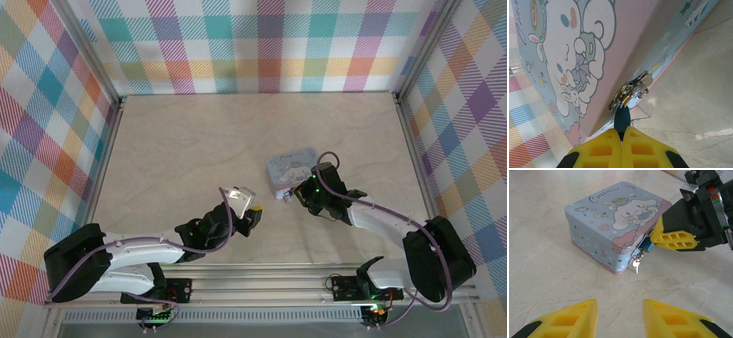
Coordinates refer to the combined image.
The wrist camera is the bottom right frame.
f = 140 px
Operator: Can you see whether the spot at (602, 244) or the small silvery key seen at (636, 265) is farther from the camera?
1: the spot at (602, 244) 2: the small silvery key seen at (636, 265)
Robot: 2
Operator: Can you see whether the spot at (543, 215) or the pastel blue-pink cartoon tin seen at (613, 226) is farther from the camera?
1: the pastel blue-pink cartoon tin seen at (613, 226) 2: the spot at (543, 215)
Robot: 2
Operator: Can you see whether the spot at (612, 265) or the spot at (548, 204) is farther from the camera?
1: the spot at (612, 265) 2: the spot at (548, 204)
Robot: 2
Operator: Can you see whether the spot at (706, 189) or the spot at (615, 286) is farther from the camera?
1: the spot at (615, 286) 2: the spot at (706, 189)
Robot: 1
